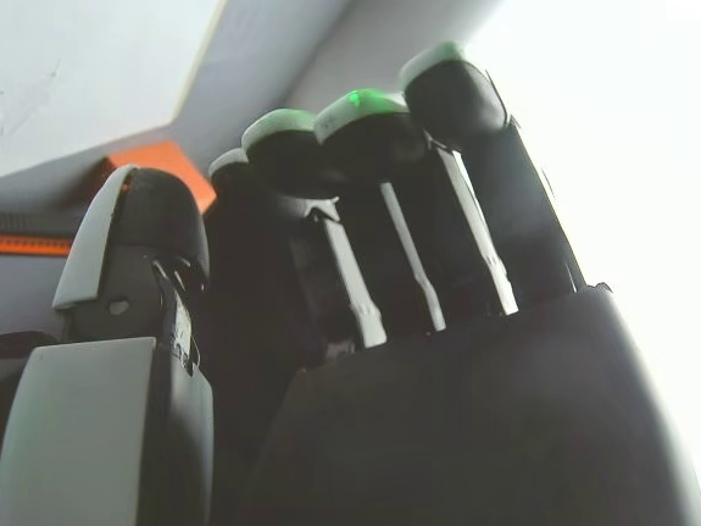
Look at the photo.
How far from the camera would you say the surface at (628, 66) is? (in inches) 10.6 inches
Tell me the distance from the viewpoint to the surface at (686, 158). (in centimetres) 28.0 centimetres
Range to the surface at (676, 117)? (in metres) 0.271 metres
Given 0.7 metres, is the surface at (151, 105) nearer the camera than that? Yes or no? yes
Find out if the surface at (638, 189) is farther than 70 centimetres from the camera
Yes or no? no
